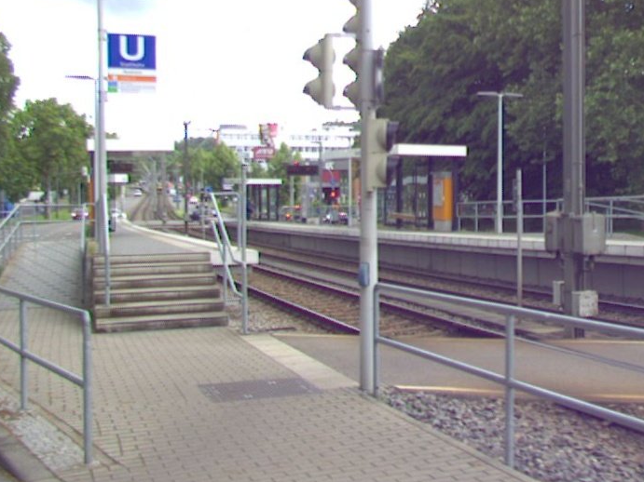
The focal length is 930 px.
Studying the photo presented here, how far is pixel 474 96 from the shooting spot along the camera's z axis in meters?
56.3

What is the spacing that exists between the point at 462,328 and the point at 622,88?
91.3 ft

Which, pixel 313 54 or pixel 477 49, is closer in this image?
pixel 313 54

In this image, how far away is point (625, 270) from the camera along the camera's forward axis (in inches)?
690

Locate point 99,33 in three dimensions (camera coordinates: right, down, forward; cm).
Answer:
(-329, -308, 1481)

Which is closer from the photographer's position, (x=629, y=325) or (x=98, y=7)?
(x=629, y=325)

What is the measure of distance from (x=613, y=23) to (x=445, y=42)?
48.2 feet

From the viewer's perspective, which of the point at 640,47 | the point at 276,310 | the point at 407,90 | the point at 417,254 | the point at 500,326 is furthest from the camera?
the point at 407,90

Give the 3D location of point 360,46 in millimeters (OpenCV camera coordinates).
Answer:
(342, -1601, 7903)

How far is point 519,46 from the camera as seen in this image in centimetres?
4492

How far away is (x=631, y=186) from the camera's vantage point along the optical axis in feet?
160

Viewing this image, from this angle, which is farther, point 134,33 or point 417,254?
point 417,254

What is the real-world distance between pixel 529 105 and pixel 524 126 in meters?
0.99

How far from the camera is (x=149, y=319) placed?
12.8 m

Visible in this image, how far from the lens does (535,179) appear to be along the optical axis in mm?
51663

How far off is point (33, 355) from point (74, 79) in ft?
47.3

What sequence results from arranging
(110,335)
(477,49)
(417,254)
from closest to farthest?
(110,335) < (417,254) < (477,49)

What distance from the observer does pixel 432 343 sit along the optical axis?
10.7m

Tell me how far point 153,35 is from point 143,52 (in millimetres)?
305

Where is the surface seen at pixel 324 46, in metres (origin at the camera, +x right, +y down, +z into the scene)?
(0.05, -1.56, 7.72)

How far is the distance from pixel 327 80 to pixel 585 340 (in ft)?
15.5

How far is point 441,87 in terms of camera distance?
55725 mm

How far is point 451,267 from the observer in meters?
26.5
